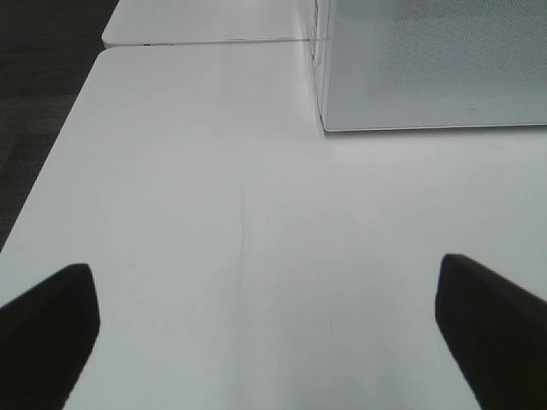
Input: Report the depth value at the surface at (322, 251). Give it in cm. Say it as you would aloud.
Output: Forty-two centimetres.
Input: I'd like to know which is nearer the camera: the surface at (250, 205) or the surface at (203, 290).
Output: The surface at (203, 290).
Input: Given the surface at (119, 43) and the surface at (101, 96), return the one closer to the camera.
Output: The surface at (101, 96).
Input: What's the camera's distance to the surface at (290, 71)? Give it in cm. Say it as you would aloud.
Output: Sixty-four centimetres.
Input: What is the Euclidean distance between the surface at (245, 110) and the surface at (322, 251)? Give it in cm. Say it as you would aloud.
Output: Twenty-five centimetres.
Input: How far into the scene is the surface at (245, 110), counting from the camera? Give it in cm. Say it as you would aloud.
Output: Fifty-eight centimetres.
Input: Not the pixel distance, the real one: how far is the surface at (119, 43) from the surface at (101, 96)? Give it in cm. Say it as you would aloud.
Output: Fifteen centimetres.
